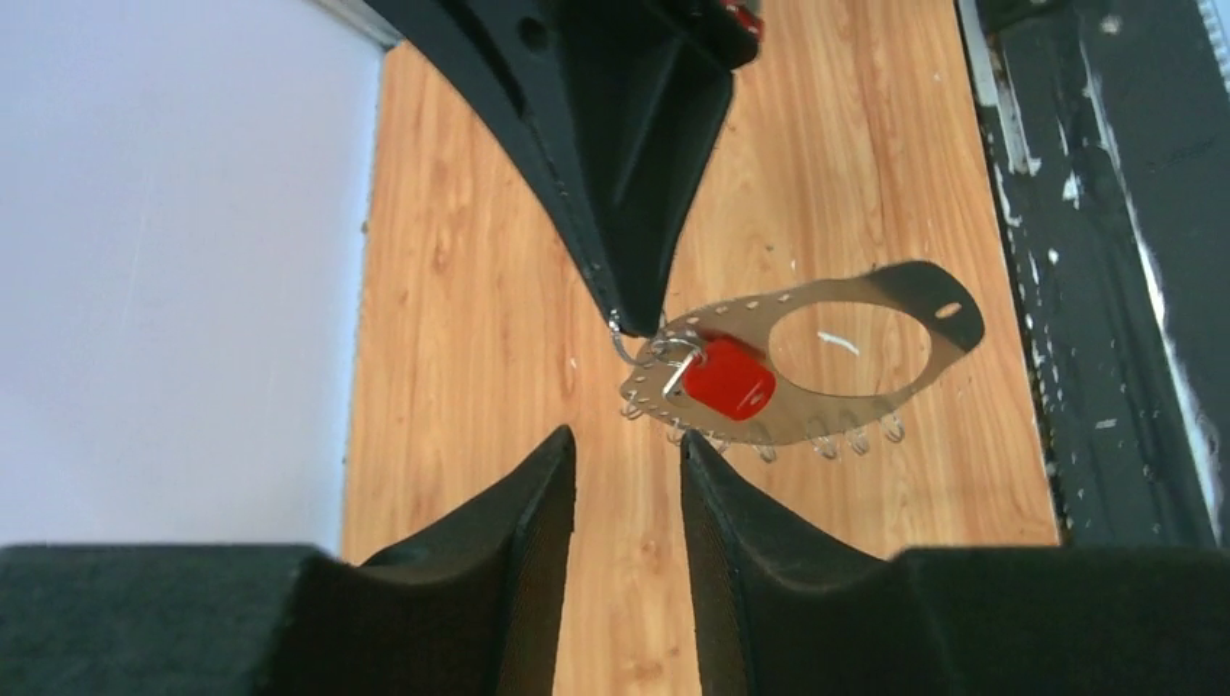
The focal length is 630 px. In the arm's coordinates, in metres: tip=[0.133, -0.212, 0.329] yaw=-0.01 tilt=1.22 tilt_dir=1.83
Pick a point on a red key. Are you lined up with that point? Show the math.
Red key: at (728, 380)
Spot straight below the gripper: (914, 492)
Error right in the image ≈ 0.003 m
Error up in the image ≈ 0.022 m
Image right, in the arm's axes = (cos(yaw), sin(yaw)) = (cos(-0.01), sin(-0.01)) = (1.000, -0.010)
Image up, in the arm's axes = (-sin(yaw), cos(yaw)) = (0.010, 1.000)
Move = error right × image right + error up × image up = 0.003 × (1.000, -0.010) + 0.022 × (0.010, 1.000) = (0.003, 0.022) m
Target = tip + move = (0.133, -0.212) + (0.003, 0.022) = (0.136, -0.190) m
Distance to move = √(0.003² + 0.022²) = 0.022 m
Lined up (within 0.02 m)? 0.022 ≥ 0.02, so no
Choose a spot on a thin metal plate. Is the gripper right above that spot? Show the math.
Thin metal plate: at (736, 318)
Spot straight below the gripper: (914, 492)
Error right in the image ≈ 0.011 m, ignoring height (the point only appears left of the landing spot because of the viewpoint)
Error up in the image ≈ 0.038 m
Image right, in the arm's axes = (cos(yaw), sin(yaw)) = (cos(-0.01), sin(-0.01)) = (1.000, -0.010)
Image up, in the arm's axes = (-sin(yaw), cos(yaw)) = (0.010, 1.000)
Move = error right × image right + error up × image up = 0.011 × (1.000, -0.010) + 0.038 × (0.010, 1.000) = (0.011, 0.038) m
Target = tip + move = (0.133, -0.212) + (0.011, 0.038) = (0.144, -0.174) m
Distance to move = √(0.011² + 0.038²) = 0.040 m
Lined up (within 0.02 m)? 0.040 ≥ 0.02, so no
